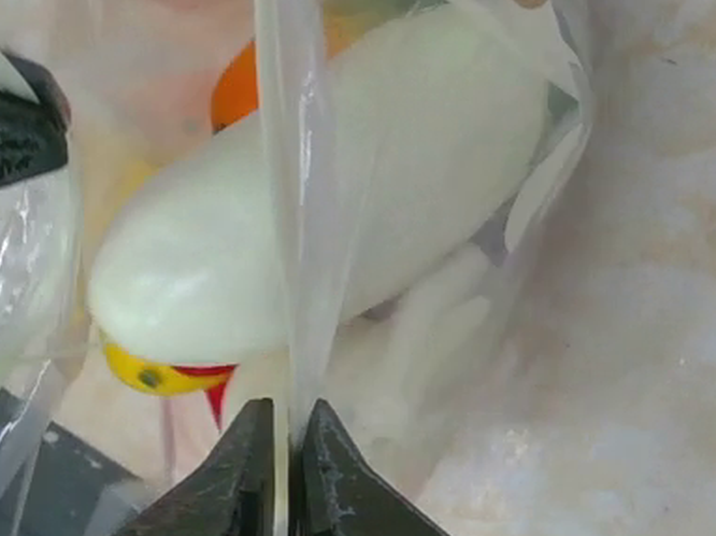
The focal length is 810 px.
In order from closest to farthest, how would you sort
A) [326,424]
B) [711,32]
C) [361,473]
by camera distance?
[361,473]
[326,424]
[711,32]

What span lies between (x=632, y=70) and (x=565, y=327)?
0.329ft

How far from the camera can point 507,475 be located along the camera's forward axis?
0.327 meters

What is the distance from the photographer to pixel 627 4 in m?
0.313

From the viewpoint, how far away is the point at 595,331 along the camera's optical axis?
0.315 m

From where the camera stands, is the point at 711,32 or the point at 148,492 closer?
the point at 711,32

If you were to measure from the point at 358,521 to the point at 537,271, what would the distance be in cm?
24.8

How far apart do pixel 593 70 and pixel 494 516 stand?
180 mm

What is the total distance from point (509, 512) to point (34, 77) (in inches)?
10.24

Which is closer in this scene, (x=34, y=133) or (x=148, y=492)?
(x=34, y=133)

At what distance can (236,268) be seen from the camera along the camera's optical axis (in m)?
0.155

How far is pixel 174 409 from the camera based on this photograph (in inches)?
15.58

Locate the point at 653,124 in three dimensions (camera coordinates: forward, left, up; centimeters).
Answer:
(30.8, -10.9, 5.3)

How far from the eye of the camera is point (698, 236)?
0.301 meters

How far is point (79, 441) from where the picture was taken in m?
0.420

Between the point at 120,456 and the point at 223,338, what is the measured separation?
0.920ft

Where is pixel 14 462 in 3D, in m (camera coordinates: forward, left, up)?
(0.436, 0.192, -0.109)

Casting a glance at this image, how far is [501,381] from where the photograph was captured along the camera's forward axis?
329 millimetres

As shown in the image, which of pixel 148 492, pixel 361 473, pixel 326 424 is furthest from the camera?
pixel 148 492

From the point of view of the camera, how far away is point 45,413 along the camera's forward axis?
16.84 inches

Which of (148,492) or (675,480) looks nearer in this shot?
(675,480)

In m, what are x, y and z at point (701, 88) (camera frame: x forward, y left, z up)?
(0.302, -0.124, 0.065)

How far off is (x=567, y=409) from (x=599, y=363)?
0.022 metres
